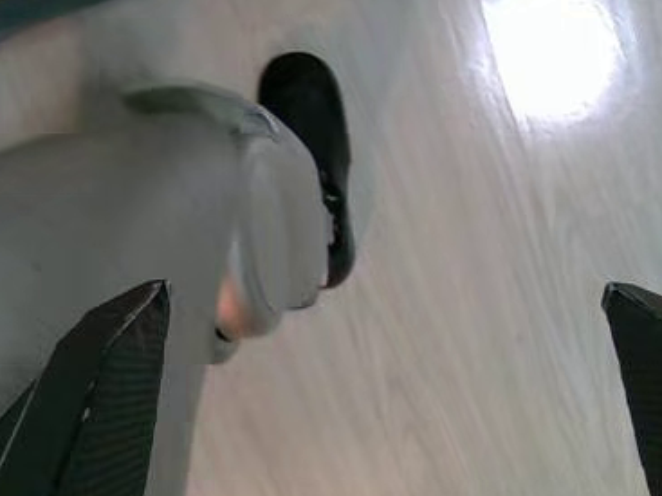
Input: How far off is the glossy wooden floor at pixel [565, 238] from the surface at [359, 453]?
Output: 0.259 meters.
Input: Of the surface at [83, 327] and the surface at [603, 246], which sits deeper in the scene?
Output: The surface at [603, 246].
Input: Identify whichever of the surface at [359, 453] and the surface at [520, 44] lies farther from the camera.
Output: The surface at [359, 453].
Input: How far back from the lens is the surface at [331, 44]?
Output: 0.579 meters.
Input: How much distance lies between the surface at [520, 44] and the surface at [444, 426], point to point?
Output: 0.328 meters.
